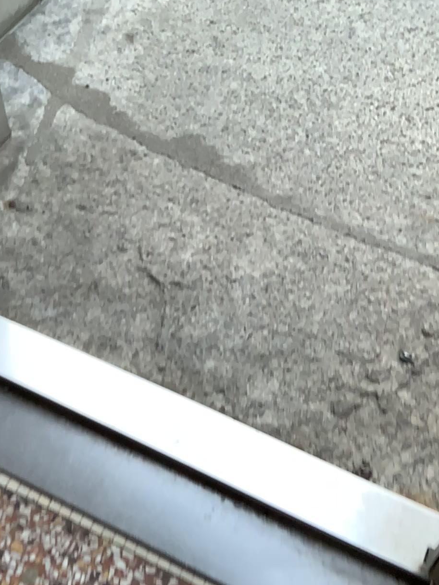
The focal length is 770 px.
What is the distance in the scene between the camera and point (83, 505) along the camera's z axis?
132cm

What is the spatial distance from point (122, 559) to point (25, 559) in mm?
155

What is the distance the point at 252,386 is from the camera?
147 centimetres

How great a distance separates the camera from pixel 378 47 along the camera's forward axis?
7.04ft

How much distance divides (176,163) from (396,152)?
0.54 m

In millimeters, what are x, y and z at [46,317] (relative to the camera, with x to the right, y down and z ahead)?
(-348, 51, 1553)

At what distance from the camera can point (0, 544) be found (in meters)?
1.27

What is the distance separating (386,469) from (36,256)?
824 mm

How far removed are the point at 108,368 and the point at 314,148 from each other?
787mm

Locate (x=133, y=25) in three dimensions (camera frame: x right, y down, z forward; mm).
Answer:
(-250, -780, 2192)

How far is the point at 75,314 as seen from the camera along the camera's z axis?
1.56 m

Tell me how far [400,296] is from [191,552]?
67 cm

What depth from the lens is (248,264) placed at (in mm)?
1649

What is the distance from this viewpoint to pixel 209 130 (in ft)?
6.31

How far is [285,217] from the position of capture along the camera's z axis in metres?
1.74

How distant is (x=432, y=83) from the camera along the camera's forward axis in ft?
6.73

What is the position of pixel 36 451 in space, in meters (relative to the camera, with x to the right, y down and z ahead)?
(-0.32, 0.28, 1.37)

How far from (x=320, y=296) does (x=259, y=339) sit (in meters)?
0.17
